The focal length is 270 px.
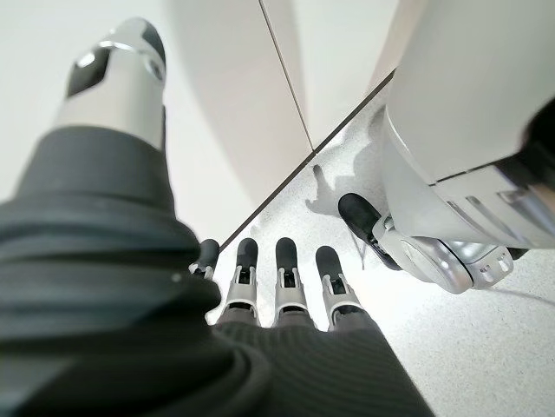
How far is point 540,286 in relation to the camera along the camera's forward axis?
52.0 cm

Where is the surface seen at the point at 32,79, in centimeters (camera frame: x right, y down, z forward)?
(-14.7, -7.3, 17.9)

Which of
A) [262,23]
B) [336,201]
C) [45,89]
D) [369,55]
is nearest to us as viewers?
[45,89]

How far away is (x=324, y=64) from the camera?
395mm

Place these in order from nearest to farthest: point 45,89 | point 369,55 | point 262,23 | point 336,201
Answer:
1. point 45,89
2. point 262,23
3. point 369,55
4. point 336,201

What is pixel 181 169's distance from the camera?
0.341 meters

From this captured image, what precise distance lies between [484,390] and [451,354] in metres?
0.074

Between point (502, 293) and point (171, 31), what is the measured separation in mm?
701

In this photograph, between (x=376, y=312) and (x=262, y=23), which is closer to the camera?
(x=262, y=23)

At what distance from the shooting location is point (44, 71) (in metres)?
0.181

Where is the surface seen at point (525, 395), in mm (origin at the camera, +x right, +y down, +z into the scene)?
(476, 364, 490)

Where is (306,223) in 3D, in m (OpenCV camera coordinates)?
(0.115, 0.075, 0.656)

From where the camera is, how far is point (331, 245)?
2.085ft

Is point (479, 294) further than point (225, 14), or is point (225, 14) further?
point (479, 294)

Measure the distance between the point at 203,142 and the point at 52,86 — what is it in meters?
0.161

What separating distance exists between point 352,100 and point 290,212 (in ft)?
0.938

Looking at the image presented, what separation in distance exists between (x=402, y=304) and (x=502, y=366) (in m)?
0.184

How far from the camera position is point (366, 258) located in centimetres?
61.2

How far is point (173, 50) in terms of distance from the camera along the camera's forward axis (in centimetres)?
23.0

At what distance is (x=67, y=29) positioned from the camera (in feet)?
0.572

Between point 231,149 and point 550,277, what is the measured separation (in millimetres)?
640

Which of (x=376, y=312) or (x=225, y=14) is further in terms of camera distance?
(x=376, y=312)

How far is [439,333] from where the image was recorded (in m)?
0.550
